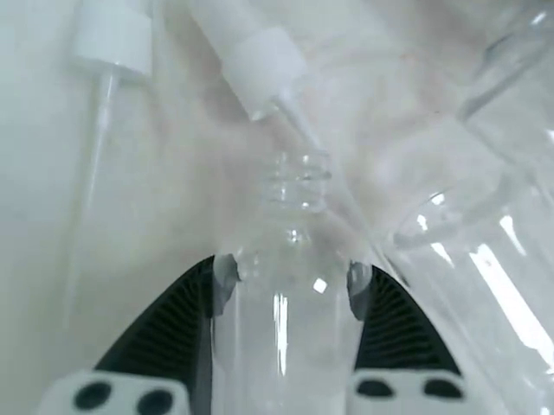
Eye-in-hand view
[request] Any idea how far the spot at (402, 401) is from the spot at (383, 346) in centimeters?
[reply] 1.9 centimetres
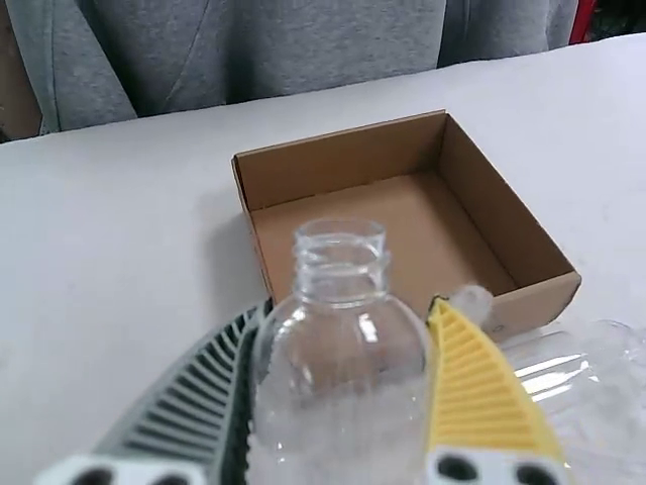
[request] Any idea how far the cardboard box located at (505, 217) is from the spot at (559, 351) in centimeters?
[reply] 9.5 centimetres
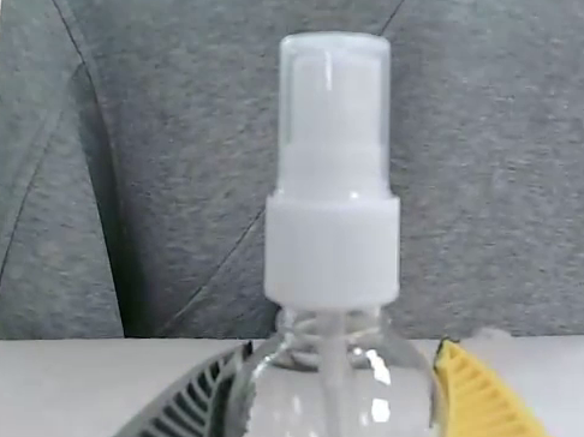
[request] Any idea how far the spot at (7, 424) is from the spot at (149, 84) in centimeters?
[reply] 15.1 centimetres
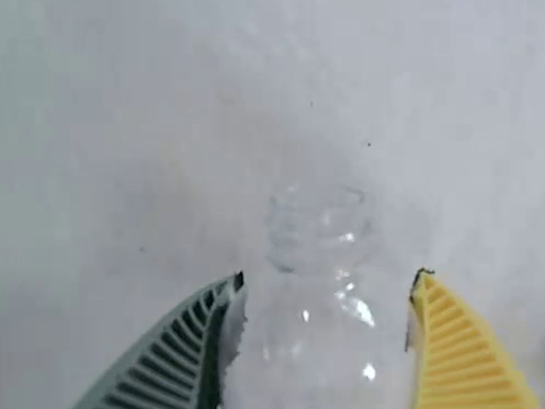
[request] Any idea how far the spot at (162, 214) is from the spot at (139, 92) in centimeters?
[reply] 3.1 centimetres
